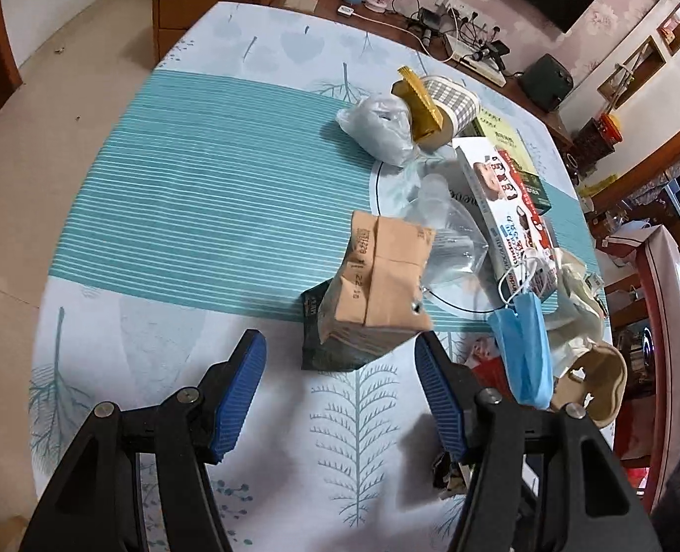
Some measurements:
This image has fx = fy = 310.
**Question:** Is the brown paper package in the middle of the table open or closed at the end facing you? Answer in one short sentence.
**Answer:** Its end is folded over and closed.

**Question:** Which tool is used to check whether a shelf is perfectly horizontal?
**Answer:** A spirit level

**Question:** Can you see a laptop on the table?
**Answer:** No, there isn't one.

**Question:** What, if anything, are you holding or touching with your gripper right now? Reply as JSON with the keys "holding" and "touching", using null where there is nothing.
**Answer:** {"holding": null, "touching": null}

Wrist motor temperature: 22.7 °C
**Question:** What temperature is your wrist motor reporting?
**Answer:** 22.7 °C

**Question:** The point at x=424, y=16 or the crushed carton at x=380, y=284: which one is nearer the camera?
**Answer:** the crushed carton at x=380, y=284

